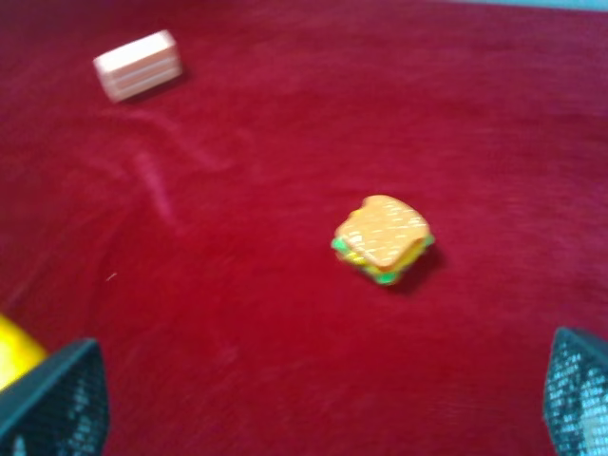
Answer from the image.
Question: Is the toy sandwich at pixel (383, 237) small enough across to fit a 3.8 centimetres opening?
A: Yes B: No
Answer: B: No

